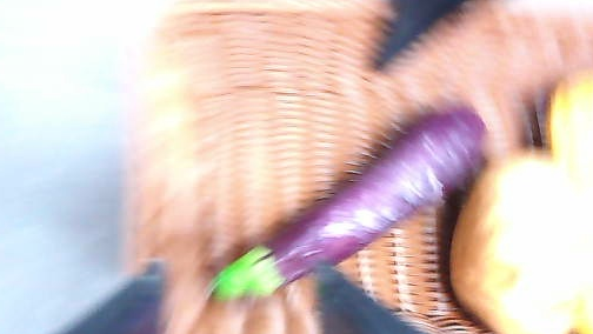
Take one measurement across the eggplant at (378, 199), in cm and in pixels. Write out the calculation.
Physical size: about 15.0 cm
Edge pixels: (251, 296), (482, 121)
Apparent size = sqrt((482 - 251)^2 + (296 - 121)^2) = 290 px
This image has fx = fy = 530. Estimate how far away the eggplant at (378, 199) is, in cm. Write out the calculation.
Distance from the camera = focal length * physical size / apparent size = 530 * 15.0 / 290 = 27.4 cm
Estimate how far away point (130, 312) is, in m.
0.080
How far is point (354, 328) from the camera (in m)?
0.077
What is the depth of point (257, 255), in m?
0.268
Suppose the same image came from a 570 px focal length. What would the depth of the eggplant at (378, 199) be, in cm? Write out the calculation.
Distance from the camera = focal length * physical size / apparent size = 570 * 15.0 / 290 = 29.5 cm
